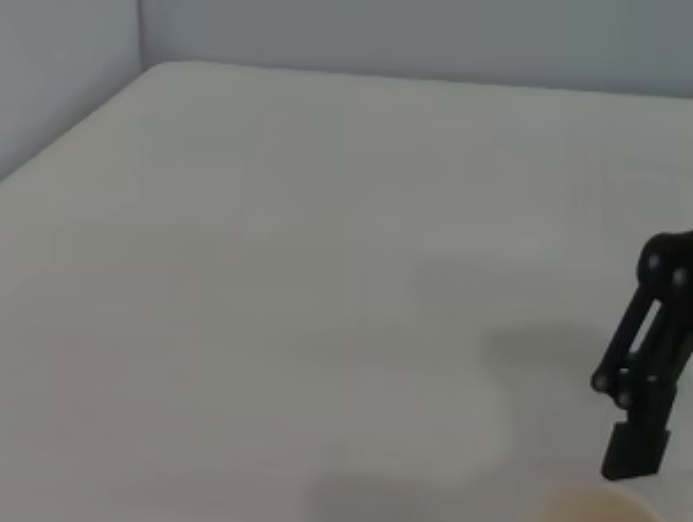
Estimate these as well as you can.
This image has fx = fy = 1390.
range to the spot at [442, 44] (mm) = 953
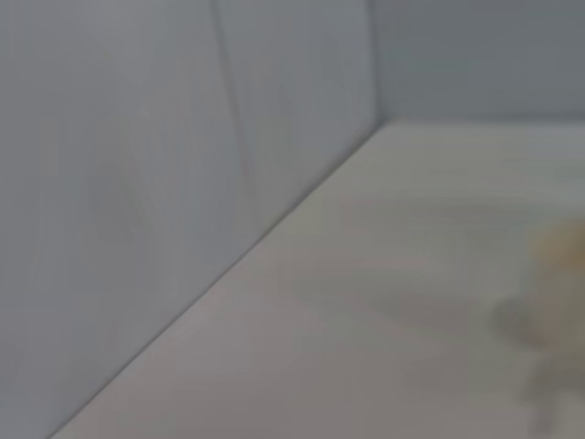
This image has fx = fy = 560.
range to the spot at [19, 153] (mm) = 409
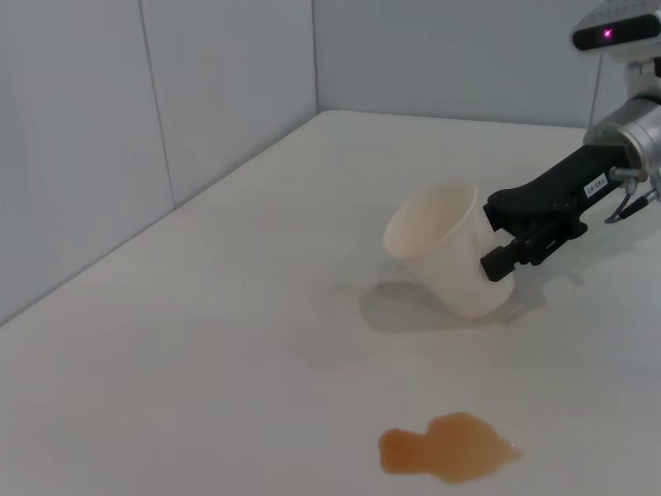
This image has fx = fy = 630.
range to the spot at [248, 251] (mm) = 589
